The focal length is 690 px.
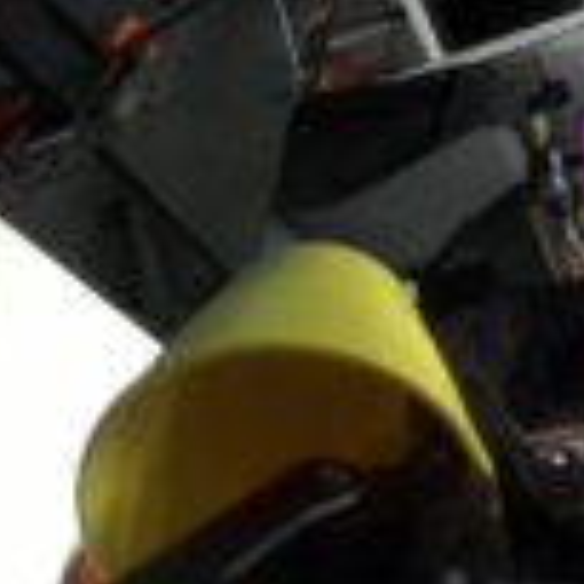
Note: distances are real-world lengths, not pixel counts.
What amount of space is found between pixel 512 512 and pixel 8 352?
12.74 inches

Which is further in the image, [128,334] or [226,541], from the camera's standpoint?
[128,334]

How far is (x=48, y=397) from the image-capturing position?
0.391 meters

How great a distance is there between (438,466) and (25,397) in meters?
0.317

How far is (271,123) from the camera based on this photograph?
112.5 centimetres

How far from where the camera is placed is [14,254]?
39.2 centimetres

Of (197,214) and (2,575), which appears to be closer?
(2,575)

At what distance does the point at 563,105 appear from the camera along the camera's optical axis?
238.8 centimetres

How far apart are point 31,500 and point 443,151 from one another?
0.986 metres

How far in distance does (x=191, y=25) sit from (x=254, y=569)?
3.223ft

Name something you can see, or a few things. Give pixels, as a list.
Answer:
- yellow cup [277, 420]

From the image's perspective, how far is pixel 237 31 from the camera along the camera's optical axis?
1.086m

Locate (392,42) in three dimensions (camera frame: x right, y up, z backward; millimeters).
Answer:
(338, 835, -2344)

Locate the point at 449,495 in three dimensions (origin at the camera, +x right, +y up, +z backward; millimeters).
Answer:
(23, -30, -99)

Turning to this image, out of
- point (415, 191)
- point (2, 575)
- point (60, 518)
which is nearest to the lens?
point (2, 575)

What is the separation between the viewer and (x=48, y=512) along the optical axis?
376 mm

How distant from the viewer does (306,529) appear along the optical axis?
0.100 m

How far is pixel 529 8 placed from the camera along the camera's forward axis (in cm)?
198.1
